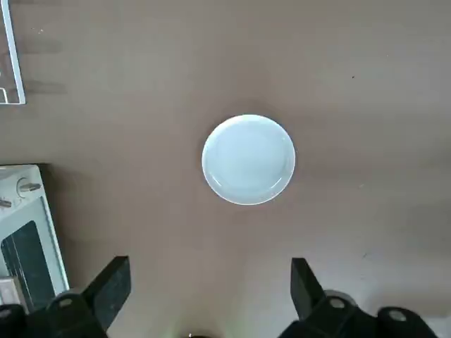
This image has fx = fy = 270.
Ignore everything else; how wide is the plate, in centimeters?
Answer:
approx. 18.7 centimeters
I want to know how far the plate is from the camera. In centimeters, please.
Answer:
approx. 55.8 centimeters
